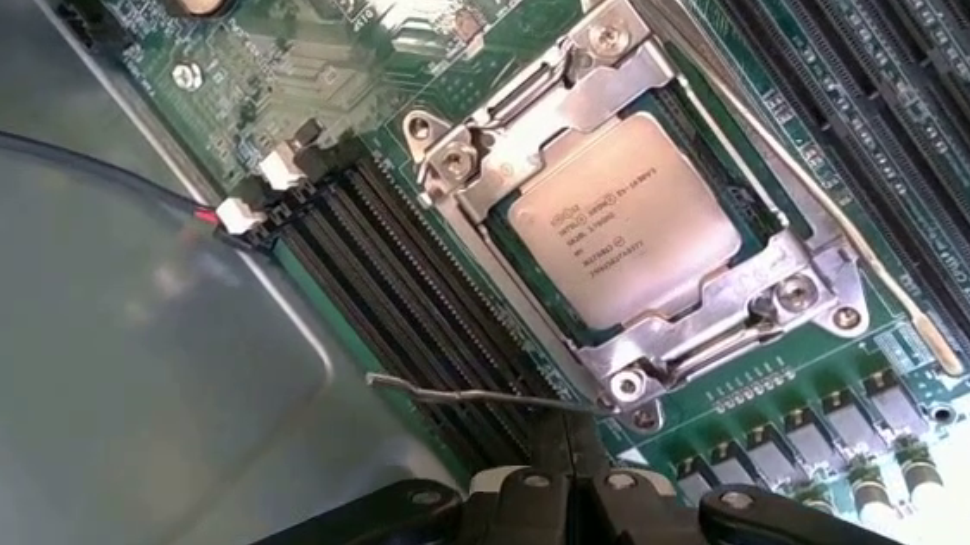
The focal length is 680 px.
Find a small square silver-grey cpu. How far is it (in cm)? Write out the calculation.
Pixel: (629, 219)
Endpoints: (568, 154), (681, 297)
Apparent span = √((681 - 568)² + (297 - 154)²) = 182 px
Real span ≈ 4.2 cm
Distance = focal length · real span / apparent span = 680 · 4.2 / 182 = 15.7 cm
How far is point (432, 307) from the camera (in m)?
0.185
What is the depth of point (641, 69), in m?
0.143
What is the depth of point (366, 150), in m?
0.178
